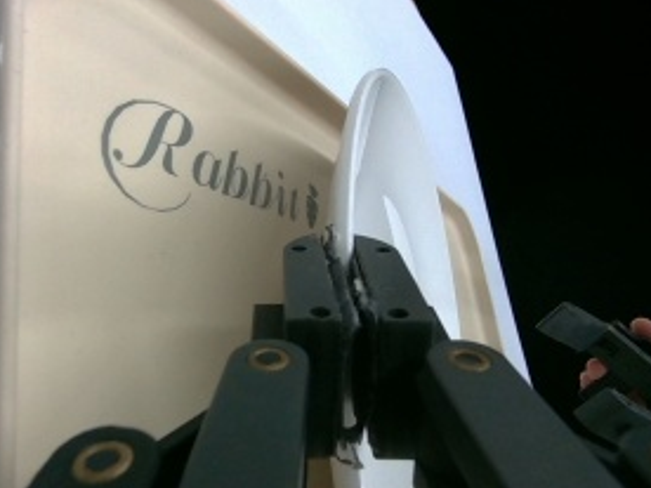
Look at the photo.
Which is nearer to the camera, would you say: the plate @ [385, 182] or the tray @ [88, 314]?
the tray
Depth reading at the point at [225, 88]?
about 174 mm
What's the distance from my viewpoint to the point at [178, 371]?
about 125 mm
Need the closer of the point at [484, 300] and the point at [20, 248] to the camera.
the point at [20, 248]
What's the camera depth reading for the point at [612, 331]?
about 341 mm
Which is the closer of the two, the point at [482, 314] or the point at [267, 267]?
the point at [267, 267]
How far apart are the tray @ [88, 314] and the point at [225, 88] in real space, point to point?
about 97 mm
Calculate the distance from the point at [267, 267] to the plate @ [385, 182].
about 91 mm
